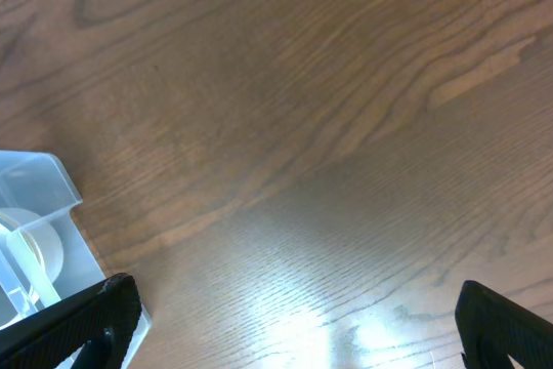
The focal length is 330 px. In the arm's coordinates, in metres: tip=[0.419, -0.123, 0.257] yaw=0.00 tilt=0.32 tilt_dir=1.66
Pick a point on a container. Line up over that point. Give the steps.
Container: pixel (33, 265)
Where the gripper would land: (302, 189)
Offset right in the picture ≈ -0.221 m
Offset up in the picture ≈ -0.053 m
Picture right, in the arm's axes = (cos(yaw), sin(yaw)) = (cos(0.00), sin(0.00)) = (1.000, 0.000)
Picture up, in the arm's axes = (-sin(yaw), cos(yaw)) = (0.000, 1.000)
Move = offset right × picture right + offset up × picture up = -0.221 × (1.000, 0.000) + (-0.053) × (0.000, 1.000) = (-0.221, -0.053) m
Target = tip + move = (0.419, -0.123) + (-0.221, -0.053) = (0.198, -0.176) m
Distance to move = √((-0.221)² + (-0.053)²) = 0.227 m
Lined up already (within 0.02 m)? 0.227 ≥ 0.02, so no
